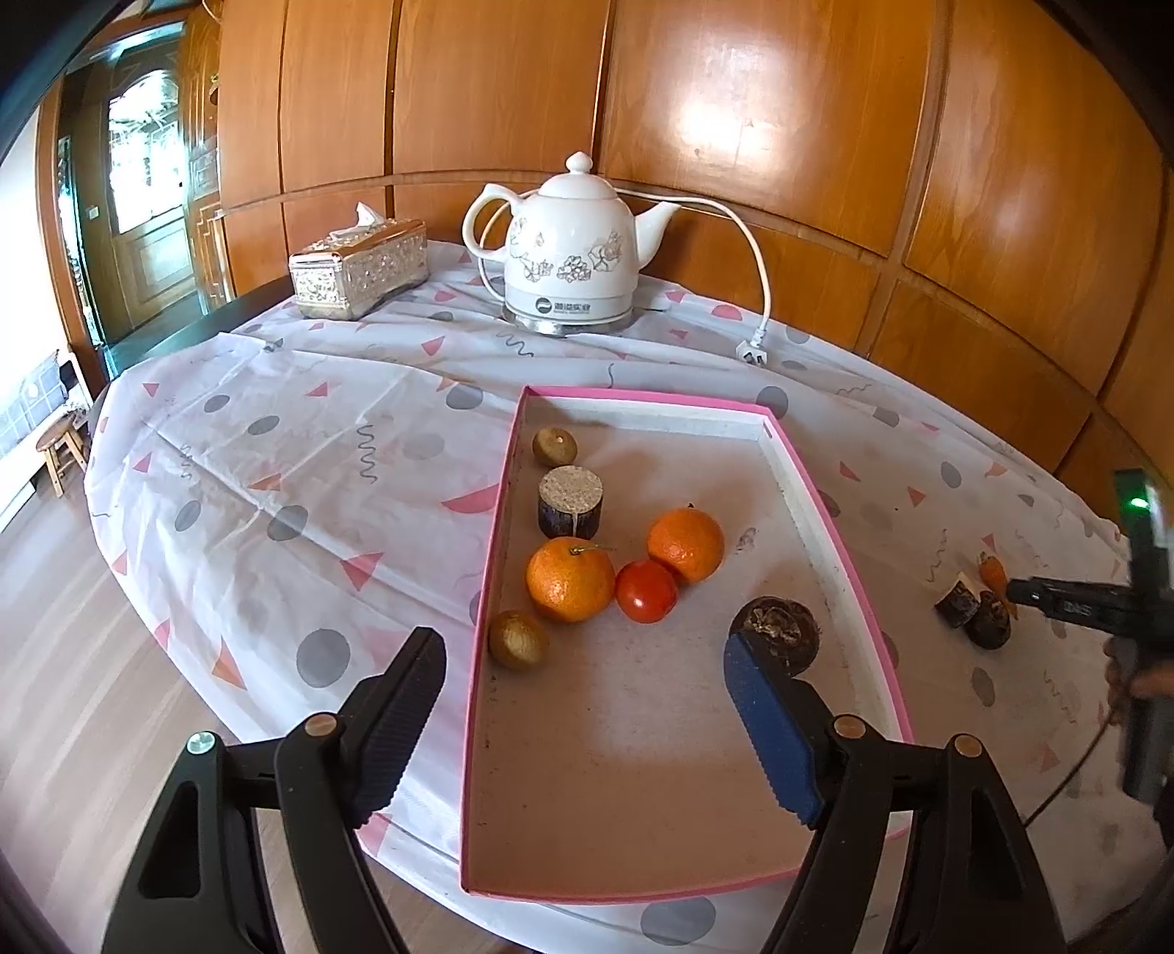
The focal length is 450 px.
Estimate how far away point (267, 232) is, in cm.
73.3
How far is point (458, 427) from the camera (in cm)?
32.2
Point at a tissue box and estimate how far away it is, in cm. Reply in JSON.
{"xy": [360, 268], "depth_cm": 44.3}
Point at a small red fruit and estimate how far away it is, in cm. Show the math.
Position in the image: (646, 591)
Opposite edges: (622, 568), (668, 613)
Apparent size = √((668 - 622)² + (613 - 568)²) = 64 px
True size ≈ 3.0 cm
Depth = focal length × true size / apparent size = 450 × 3.0 / 64 = 21.1 cm
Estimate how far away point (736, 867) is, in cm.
13.3
